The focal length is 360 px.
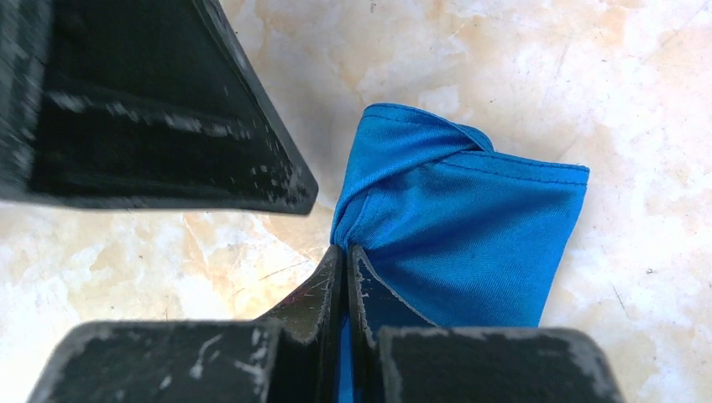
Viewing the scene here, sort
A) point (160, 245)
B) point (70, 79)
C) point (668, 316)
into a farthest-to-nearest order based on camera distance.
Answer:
point (160, 245) > point (668, 316) > point (70, 79)

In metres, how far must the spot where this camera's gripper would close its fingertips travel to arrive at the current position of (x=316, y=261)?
0.019

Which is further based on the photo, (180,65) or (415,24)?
(415,24)

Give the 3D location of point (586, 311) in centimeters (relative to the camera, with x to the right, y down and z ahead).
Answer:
(9.3, 4.3, 14.5)

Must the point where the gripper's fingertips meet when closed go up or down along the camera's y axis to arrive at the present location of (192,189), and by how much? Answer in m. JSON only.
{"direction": "up", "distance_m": 0.025}

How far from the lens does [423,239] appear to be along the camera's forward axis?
0.145m

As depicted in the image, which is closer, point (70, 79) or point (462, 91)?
point (70, 79)

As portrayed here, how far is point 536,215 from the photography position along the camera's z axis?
0.140 m

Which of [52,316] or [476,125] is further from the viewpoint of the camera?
[52,316]

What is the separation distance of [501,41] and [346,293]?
12.7 cm

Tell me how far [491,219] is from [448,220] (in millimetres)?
17

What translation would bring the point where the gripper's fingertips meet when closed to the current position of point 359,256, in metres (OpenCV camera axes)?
(0.005, -0.002, -0.020)

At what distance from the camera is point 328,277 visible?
10.6cm

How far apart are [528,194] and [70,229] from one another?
21.5cm

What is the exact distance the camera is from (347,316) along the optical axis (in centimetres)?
10.9

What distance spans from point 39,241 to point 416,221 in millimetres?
190

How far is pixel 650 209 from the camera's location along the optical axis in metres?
0.144

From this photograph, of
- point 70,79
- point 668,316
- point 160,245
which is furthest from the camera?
point 160,245

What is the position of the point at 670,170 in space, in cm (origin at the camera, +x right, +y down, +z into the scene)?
(12.6, -1.3, 14.4)

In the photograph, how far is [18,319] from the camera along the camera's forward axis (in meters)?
0.182

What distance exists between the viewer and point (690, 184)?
0.143 m

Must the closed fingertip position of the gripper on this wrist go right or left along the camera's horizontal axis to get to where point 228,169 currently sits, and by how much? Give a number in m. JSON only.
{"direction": "left", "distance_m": 0.035}

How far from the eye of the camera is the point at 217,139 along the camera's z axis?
10.5 centimetres

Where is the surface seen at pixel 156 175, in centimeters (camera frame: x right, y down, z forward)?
(-5.4, -0.8, 9.8)

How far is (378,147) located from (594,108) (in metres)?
0.091

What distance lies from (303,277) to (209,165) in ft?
0.242

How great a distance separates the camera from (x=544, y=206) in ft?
0.457
